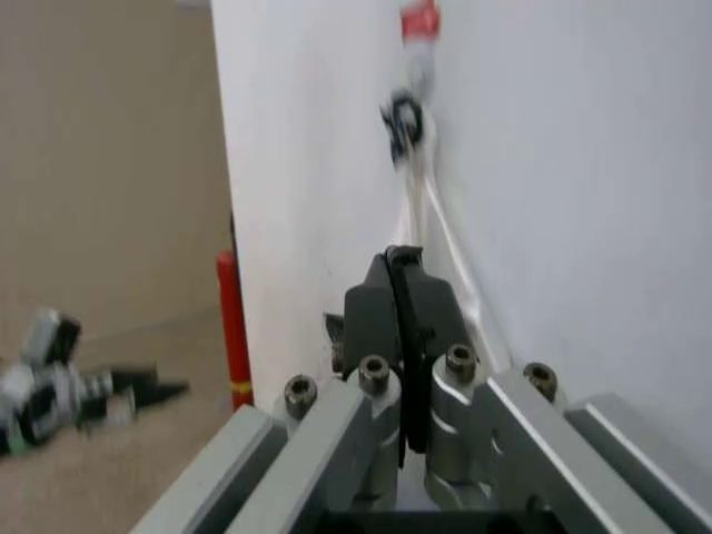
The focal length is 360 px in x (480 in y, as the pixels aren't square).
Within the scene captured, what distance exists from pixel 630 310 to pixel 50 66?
239.4 centimetres

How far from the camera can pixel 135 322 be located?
2.104m

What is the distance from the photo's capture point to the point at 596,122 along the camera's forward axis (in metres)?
0.266

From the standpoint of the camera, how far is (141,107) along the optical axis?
6.467 feet

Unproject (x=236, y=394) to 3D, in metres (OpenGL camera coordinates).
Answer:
(-0.382, -0.301, -1.166)

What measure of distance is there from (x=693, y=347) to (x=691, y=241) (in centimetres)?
5.3

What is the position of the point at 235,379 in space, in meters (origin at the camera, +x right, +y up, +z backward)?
(-0.383, -0.264, -1.158)

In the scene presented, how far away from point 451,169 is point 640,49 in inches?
6.73

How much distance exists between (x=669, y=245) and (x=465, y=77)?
19.9 cm

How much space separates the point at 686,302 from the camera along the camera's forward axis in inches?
9.29

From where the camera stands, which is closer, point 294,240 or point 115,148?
point 294,240

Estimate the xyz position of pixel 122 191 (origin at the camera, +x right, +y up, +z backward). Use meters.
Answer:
(-1.284, 0.326, -1.984)

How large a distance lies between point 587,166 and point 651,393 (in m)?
0.132

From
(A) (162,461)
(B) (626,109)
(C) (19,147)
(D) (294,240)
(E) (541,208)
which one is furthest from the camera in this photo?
(C) (19,147)

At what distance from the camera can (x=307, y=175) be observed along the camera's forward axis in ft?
2.130

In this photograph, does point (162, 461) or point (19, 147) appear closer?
point (162, 461)

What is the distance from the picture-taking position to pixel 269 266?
86.1cm

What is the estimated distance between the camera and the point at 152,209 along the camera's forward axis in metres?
2.069

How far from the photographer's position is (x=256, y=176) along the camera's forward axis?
85.6cm

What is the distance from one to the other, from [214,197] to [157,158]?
1.131ft

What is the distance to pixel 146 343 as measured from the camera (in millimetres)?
1879

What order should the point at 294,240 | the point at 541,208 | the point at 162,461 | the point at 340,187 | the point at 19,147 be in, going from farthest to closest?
the point at 19,147
the point at 162,461
the point at 294,240
the point at 340,187
the point at 541,208

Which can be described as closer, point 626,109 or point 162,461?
point 626,109
